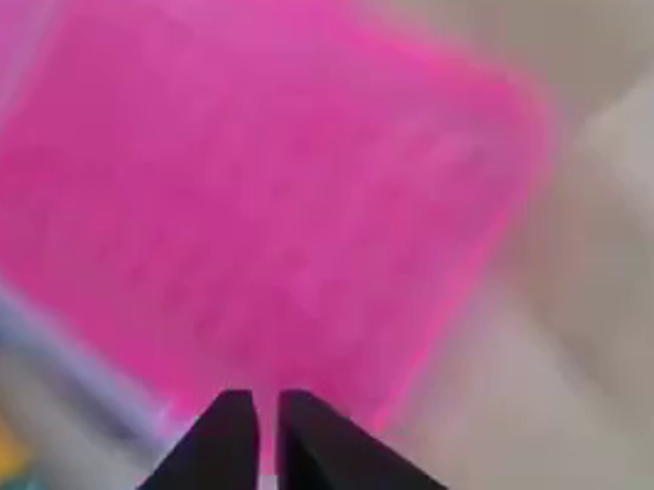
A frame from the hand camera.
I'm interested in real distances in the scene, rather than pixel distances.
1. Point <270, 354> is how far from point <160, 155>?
8.8 cm.
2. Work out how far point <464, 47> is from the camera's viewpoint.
27.5 cm.
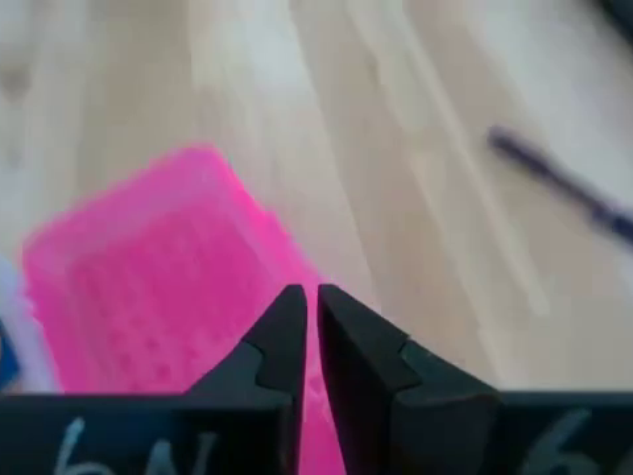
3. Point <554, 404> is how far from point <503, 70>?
36.2 cm.
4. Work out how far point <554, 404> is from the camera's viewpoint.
3.6 cm.
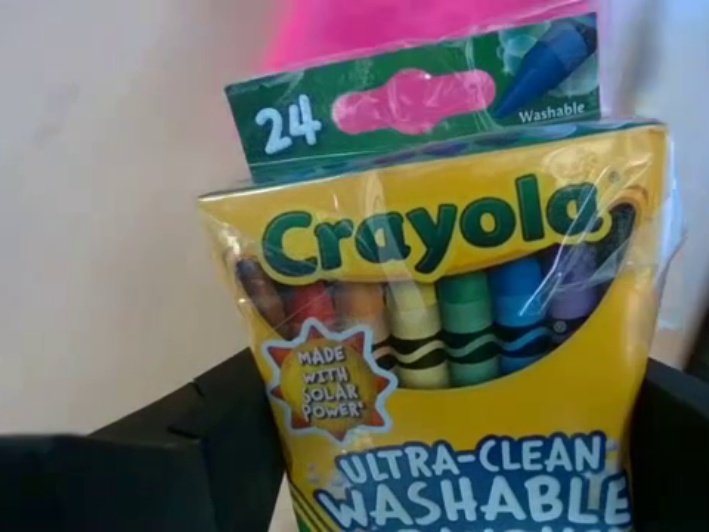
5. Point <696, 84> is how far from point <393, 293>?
35.0 cm.
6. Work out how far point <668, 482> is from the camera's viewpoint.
7.1 cm.
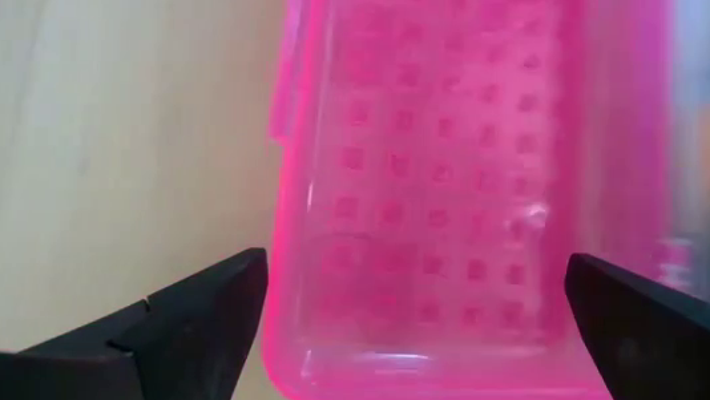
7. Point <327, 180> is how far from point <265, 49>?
5.4 cm.
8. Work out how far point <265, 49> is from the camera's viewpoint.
15.9 cm.
